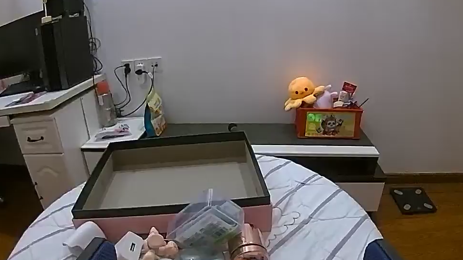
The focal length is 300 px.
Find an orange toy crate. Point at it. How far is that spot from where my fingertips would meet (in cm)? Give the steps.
Where the fingertips would meet: at (240, 239), depth ≈ 12.9 cm
Orange toy crate: at (311, 122), depth ≈ 141.1 cm
Forward = object depth − fingertip depth = 141.1 − 12.9 = 128.2 cm
Right of the fingertips ≈ 35.8 cm
Down from the fingertips ≈ -21.1 cm
Straight-line distance = √(forward² + right² + down²) = √(128.2² + 35.8² + (-21.1)²) = 134.8 cm
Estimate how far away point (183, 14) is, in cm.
141.5
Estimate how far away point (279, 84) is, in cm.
155.5
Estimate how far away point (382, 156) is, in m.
1.694
